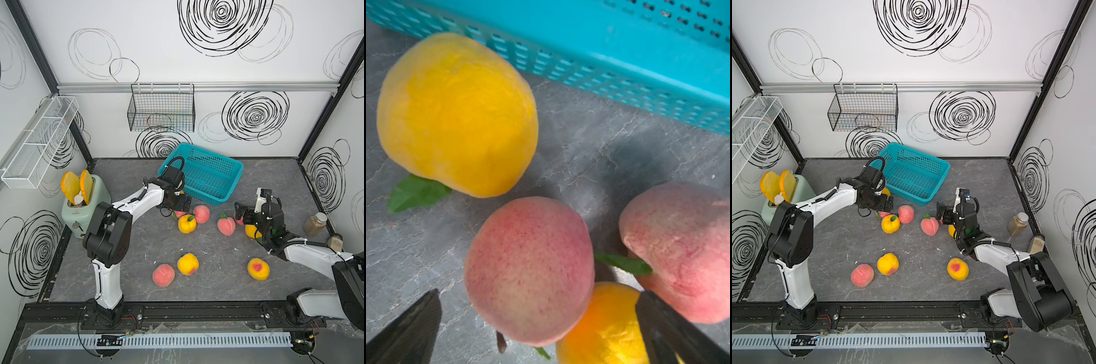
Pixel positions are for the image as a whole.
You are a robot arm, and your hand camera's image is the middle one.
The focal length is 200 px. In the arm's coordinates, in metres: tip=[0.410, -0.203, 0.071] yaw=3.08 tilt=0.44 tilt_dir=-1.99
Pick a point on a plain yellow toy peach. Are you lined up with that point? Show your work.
Plain yellow toy peach: at (456, 113)
Spot straight below the gripper: (537, 299)
Offset right in the image: about -0.033 m
Offset up in the image: about 0.077 m
Image right, in the arm's axes = (cos(yaw), sin(yaw)) = (cos(3.08), sin(3.08)) = (-0.998, 0.062)
Image up, in the arm's axes = (-sin(yaw), cos(yaw)) = (-0.062, -0.998)
Move = offset right * image right + offset up * image up = -0.033 * (-0.998, 0.062) + 0.077 * (-0.062, -0.998) = (0.028, -0.079) m
Target = tip + move = (0.410, -0.203) + (0.028, -0.079) = (0.438, -0.282) m
Length of the move = sqrt(0.028^2 + (-0.079)^2) = 0.084 m
Lined up (within 0.02 m)? 0.084 >= 0.02, so no
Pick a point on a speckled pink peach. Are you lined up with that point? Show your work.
Speckled pink peach: at (529, 270)
Spot straight below the gripper: (537, 299)
Offset right in the image: about -0.005 m
Offset up in the image: about 0.016 m
Image right, in the arm's axes = (cos(yaw), sin(yaw)) = (cos(3.08), sin(3.08)) = (-0.998, 0.062)
Image up, in the arm's axes = (-sin(yaw), cos(yaw)) = (-0.062, -0.998)
Move = offset right * image right + offset up * image up = -0.005 * (-0.998, 0.062) + 0.016 * (-0.062, -0.998) = (0.004, -0.016) m
Target = tip + move = (0.410, -0.203) + (0.004, -0.016) = (0.414, -0.219) m
Length of the move = sqrt(0.004^2 + (-0.016)^2) = 0.016 m
Lined up (within 0.02 m)? 0.016 < 0.02, so yes
